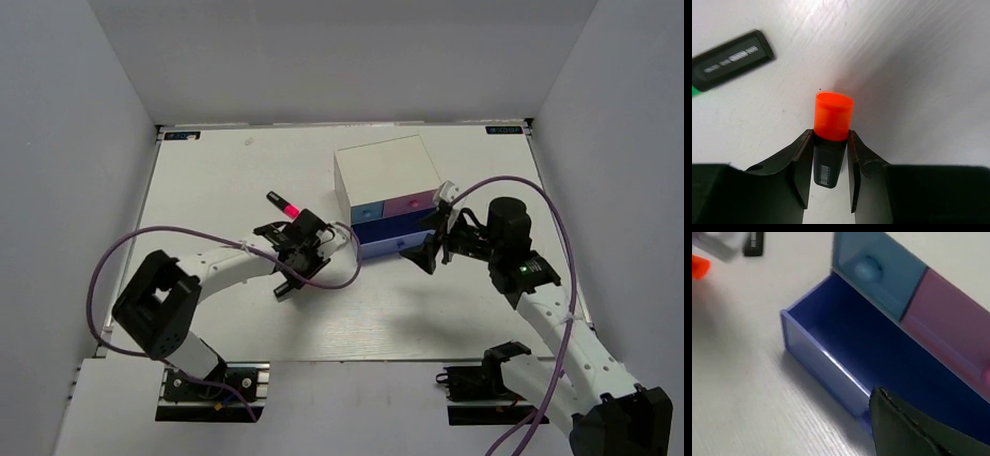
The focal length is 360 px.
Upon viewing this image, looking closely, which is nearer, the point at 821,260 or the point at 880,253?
the point at 880,253

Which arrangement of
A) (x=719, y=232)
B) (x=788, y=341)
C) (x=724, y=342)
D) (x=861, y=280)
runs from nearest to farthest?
(x=719, y=232) → (x=861, y=280) → (x=788, y=341) → (x=724, y=342)

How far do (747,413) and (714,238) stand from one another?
0.17 metres

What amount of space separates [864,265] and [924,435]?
0.19 m

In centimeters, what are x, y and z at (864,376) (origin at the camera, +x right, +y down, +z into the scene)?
(2.2, 3.2, 36.3)

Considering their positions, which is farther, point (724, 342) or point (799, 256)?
point (799, 256)

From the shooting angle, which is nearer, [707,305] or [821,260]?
[707,305]

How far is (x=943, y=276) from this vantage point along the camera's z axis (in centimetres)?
22.7

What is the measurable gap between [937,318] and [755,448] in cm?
19.4

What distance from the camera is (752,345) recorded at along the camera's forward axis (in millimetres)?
367

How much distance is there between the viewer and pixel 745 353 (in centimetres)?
36.2

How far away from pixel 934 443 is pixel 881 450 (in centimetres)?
4.8

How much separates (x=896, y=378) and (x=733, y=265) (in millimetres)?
219

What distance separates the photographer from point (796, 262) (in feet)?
1.36

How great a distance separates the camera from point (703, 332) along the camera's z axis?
36.8 cm

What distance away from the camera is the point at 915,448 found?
10.0 cm

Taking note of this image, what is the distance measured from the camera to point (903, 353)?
37.8cm

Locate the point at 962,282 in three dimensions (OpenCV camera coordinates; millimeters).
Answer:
(71, -36, 226)

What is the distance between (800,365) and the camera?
36.2 cm

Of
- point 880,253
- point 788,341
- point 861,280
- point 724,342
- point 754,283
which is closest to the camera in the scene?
point 880,253

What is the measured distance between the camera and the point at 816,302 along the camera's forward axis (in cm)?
33.5

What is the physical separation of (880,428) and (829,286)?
212 mm

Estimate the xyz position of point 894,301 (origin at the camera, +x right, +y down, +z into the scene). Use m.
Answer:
(0.039, -0.032, 0.284)
